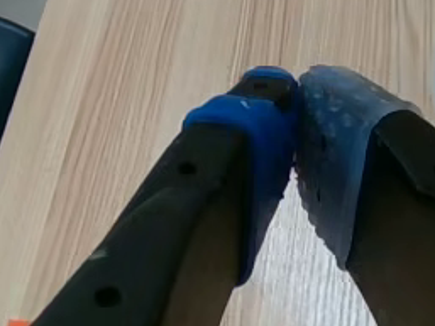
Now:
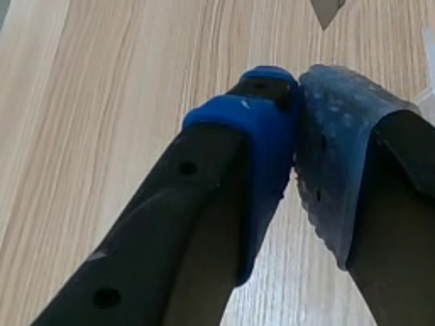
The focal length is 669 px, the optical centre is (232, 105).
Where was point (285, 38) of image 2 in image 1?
out of view
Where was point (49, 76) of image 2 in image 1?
out of view
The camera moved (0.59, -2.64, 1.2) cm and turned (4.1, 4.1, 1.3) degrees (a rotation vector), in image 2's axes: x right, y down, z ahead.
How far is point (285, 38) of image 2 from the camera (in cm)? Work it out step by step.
Match in image 1: out of view, so can't triangulate
Depth by eye ≈ 43.0 cm
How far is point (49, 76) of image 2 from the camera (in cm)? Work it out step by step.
Match in image 1: out of view, so can't triangulate
Depth by eye ≈ 51.8 cm
